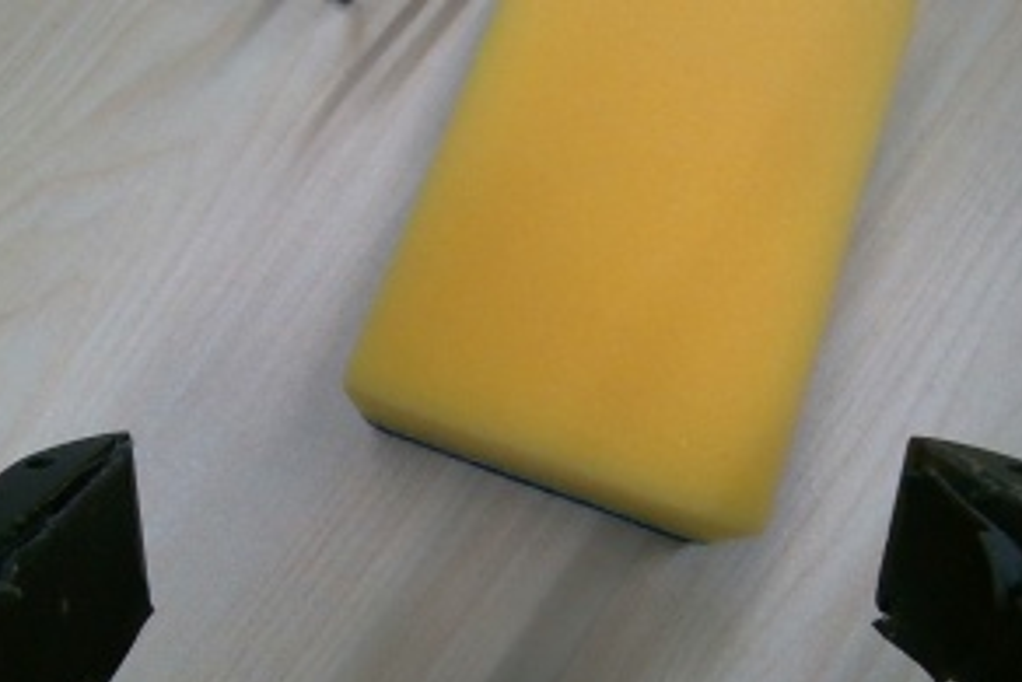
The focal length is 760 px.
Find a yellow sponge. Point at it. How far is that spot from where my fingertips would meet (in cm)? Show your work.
Where the fingertips would meet: at (506, 470), depth ≈ 11.4 cm
Yellow sponge: at (586, 344), depth ≈ 12.1 cm
Forward = object depth - fingertip depth = 12.1 - 11.4 = 0.7 cm
Right of the fingertips ≈ 1.3 cm
Down from the fingertips ≈ -2.0 cm
Distance = sqrt(forward^2 + right^2 + down^2) = sqrt(0.7^2 + 1.3^2 + (-2.0)^2) = 2.5 cm
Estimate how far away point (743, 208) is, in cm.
12.5
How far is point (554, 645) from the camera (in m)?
0.144
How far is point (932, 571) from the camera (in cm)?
7.9
